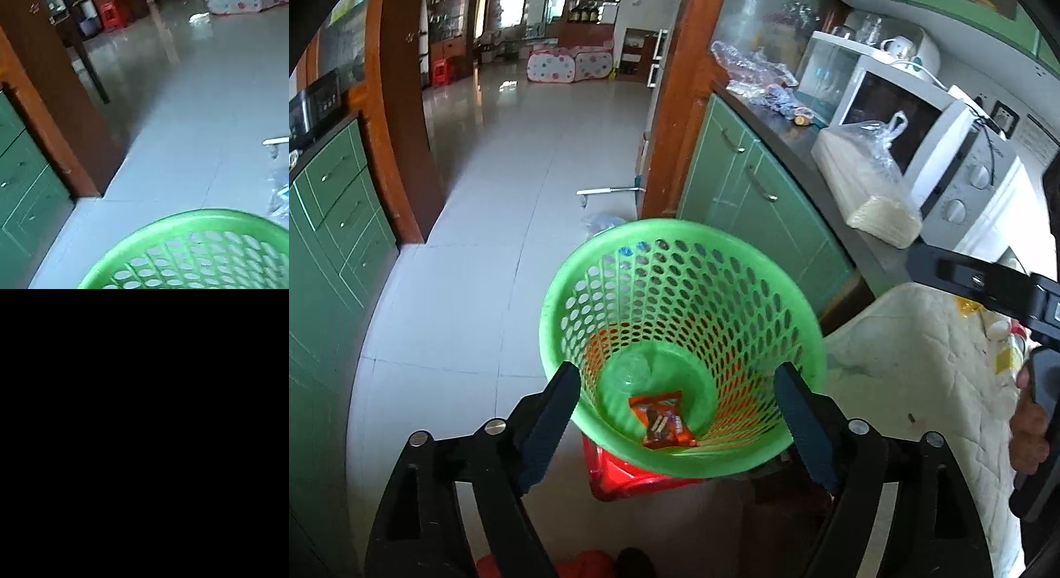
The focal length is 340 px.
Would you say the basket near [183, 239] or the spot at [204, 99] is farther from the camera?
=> The spot at [204, 99].
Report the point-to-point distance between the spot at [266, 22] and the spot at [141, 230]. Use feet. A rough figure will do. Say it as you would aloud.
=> Eleven feet.
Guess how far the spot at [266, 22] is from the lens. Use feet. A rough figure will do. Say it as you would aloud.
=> Ten feet.
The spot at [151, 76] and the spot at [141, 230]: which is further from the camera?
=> The spot at [151, 76].
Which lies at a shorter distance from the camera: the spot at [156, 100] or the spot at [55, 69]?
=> The spot at [55, 69].
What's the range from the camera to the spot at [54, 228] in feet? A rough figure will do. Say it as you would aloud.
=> Five feet.
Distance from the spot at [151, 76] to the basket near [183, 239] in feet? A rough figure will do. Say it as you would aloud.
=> Eight feet.
